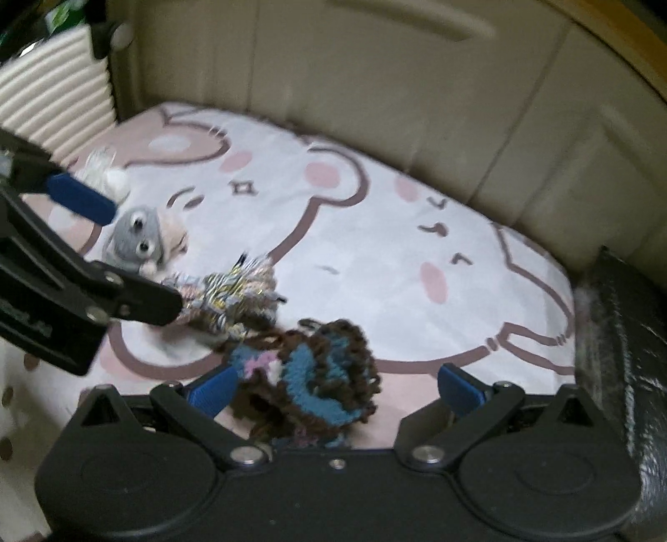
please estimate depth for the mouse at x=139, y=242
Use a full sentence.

The camera is separated from the mouse at x=139, y=242 by 7.6 inches.

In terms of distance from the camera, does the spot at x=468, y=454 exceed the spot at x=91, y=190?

No.

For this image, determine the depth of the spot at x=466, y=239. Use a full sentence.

From the viewpoint of this photo, the spot at x=466, y=239 is 13.2 inches away.

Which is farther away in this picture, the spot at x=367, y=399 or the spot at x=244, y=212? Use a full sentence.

As for the spot at x=367, y=399 and the spot at x=244, y=212, the farther away is the spot at x=244, y=212.

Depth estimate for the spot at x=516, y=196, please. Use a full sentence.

The picture puts the spot at x=516, y=196 at a depth of 13.4 inches.

